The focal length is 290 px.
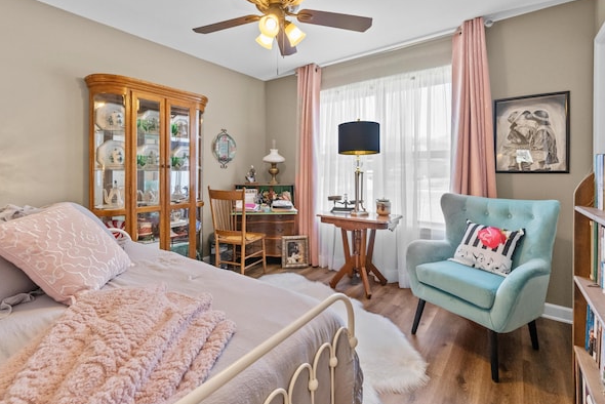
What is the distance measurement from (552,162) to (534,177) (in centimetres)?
16

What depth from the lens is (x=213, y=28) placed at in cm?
200

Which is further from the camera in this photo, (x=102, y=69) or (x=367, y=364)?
(x=102, y=69)

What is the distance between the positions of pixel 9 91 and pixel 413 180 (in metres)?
3.47

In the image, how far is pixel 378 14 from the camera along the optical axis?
2406 mm

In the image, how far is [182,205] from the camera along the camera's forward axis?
3.01m

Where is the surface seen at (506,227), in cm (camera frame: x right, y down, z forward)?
(151, 18, 212)

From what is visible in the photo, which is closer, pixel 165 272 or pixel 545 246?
pixel 165 272

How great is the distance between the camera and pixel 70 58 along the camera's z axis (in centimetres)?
250

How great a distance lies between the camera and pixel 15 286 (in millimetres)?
1202

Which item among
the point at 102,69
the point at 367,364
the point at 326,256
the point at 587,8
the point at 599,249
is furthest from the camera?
the point at 326,256

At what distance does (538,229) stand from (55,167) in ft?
12.1

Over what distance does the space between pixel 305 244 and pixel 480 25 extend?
280cm

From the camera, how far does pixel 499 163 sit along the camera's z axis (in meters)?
2.49

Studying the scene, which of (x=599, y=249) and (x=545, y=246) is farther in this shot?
(x=545, y=246)

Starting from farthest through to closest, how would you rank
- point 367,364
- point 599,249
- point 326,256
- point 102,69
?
1. point 326,256
2. point 102,69
3. point 367,364
4. point 599,249

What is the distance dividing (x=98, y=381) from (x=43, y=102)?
267 cm

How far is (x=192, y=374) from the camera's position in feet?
2.37

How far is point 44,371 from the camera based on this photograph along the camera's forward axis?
0.70 m

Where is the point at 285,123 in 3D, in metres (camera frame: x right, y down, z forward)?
(-0.23, -1.09, 4.03)

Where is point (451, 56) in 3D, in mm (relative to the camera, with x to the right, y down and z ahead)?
(1419, -1379, 2701)

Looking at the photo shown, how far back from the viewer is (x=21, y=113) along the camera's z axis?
230 cm

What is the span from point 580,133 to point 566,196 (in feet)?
1.60
